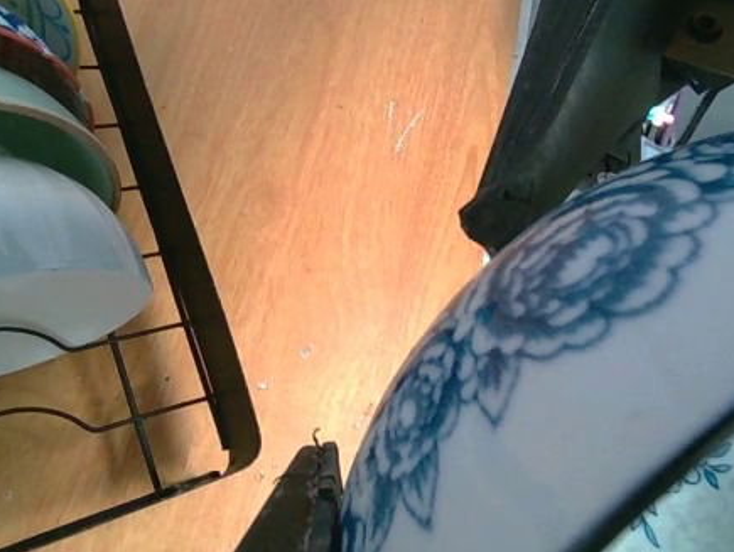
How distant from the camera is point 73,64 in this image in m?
0.287

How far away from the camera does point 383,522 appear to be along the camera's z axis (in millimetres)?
65

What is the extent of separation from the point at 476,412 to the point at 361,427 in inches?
11.64

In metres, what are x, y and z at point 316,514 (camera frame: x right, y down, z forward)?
(-0.006, 0.026, 0.075)

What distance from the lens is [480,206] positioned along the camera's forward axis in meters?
0.096

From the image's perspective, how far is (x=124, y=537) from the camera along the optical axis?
0.283 metres

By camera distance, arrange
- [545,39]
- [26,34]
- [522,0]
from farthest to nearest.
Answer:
[522,0] > [26,34] > [545,39]

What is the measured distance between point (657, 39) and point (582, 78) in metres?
0.044

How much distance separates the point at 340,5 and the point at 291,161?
13.8 cm

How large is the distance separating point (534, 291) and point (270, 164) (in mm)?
333

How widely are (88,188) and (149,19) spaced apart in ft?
0.575

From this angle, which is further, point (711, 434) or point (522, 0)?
point (522, 0)

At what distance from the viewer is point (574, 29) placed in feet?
0.307

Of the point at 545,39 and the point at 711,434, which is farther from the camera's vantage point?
the point at 545,39

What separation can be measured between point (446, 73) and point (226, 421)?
0.305 metres

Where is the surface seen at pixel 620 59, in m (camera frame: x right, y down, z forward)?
(0.043, -0.036, 0.110)

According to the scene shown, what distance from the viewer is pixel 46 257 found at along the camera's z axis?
0.644ft

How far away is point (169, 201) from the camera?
0.943 feet

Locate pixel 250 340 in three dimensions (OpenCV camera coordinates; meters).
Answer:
(-0.060, 0.033, 0.340)

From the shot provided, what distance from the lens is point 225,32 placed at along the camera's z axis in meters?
0.402

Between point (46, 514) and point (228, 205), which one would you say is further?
point (228, 205)

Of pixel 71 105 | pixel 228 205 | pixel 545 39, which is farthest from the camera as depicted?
pixel 228 205

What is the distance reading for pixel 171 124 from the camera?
0.363 m
